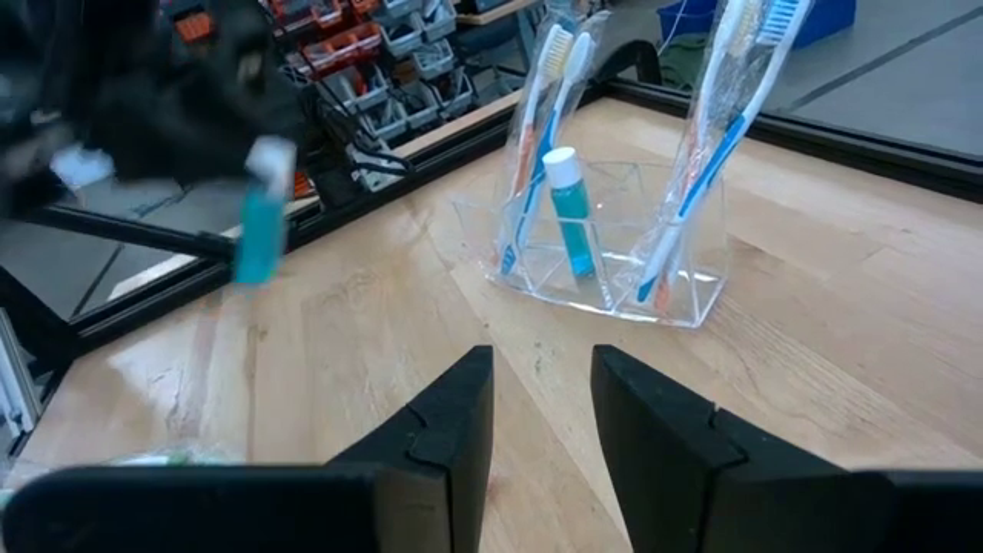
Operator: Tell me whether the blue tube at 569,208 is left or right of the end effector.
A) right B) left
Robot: A
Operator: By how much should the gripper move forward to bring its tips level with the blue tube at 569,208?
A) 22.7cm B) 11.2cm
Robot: A
